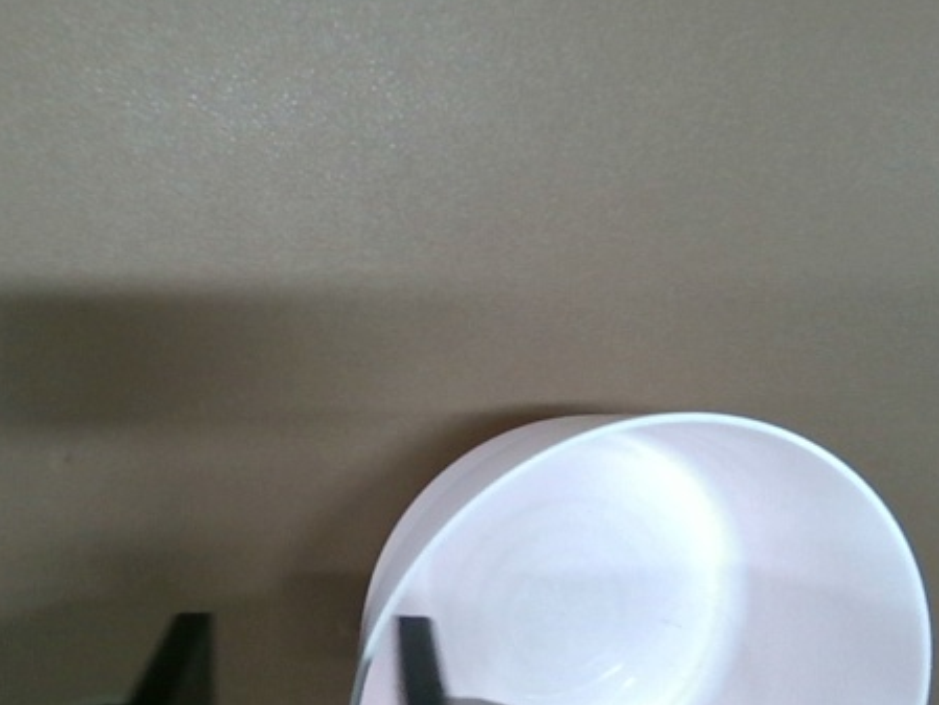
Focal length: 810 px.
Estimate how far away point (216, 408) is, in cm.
17.4
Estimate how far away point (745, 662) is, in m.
0.191
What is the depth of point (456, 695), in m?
0.191
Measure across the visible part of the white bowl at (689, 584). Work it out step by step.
Physical span ~ 11.2 cm
Edges: (362, 630), (929, 630)
Span in pixels = 929 - 362 = 567 px
